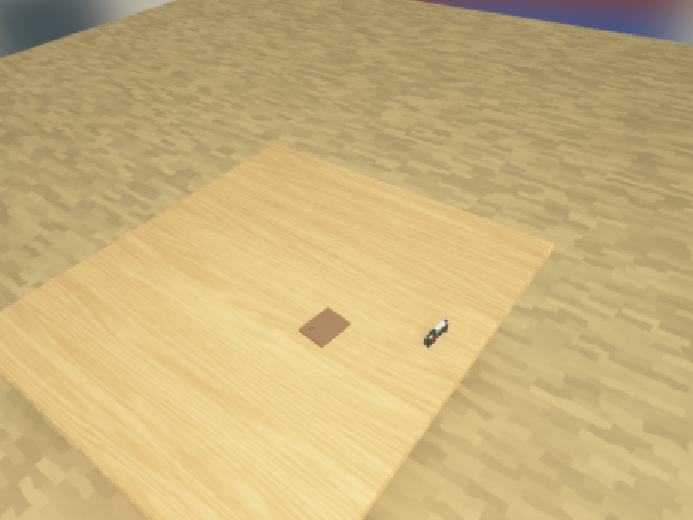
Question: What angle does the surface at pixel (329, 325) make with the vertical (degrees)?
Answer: 90 degrees

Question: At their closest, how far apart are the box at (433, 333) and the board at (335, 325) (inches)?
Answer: 6.1 inches

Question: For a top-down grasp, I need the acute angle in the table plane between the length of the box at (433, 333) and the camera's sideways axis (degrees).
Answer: 46 degrees

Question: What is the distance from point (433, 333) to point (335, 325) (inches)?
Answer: 7.9 inches

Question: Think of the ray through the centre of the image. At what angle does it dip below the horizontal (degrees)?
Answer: 40 degrees

